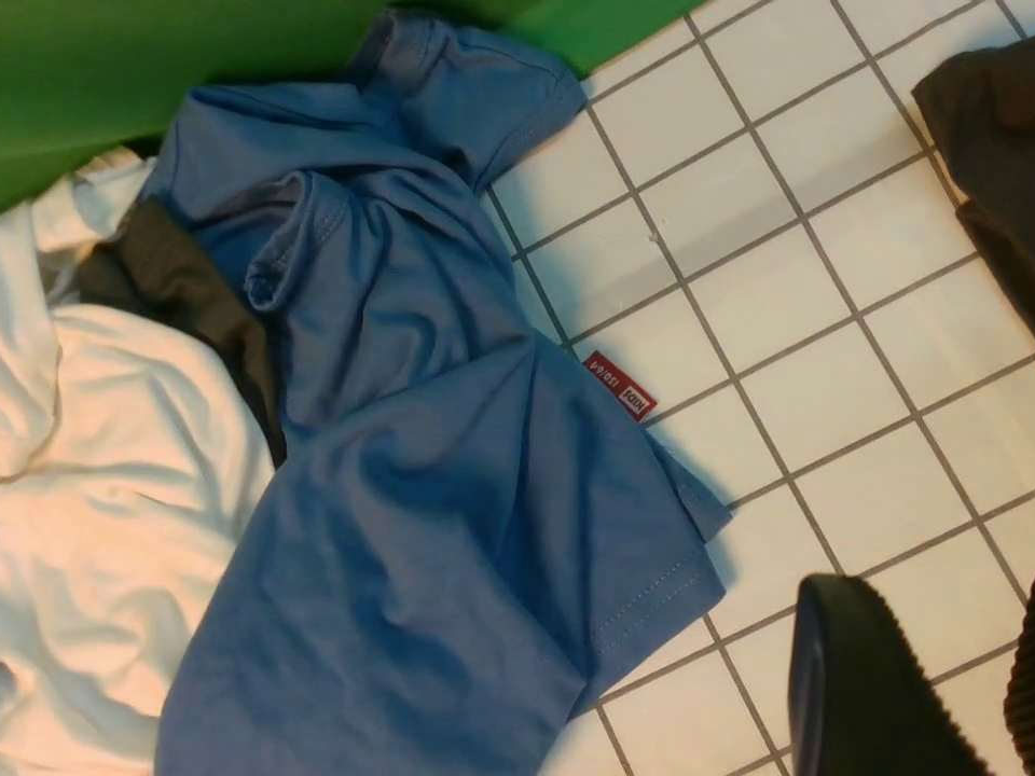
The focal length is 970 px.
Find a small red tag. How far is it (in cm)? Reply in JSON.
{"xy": [620, 387], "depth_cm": 35.2}
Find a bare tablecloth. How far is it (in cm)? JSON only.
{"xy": [822, 389], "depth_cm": 33.8}
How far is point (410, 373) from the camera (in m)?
0.330
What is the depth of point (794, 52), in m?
0.356
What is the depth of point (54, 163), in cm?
32.9
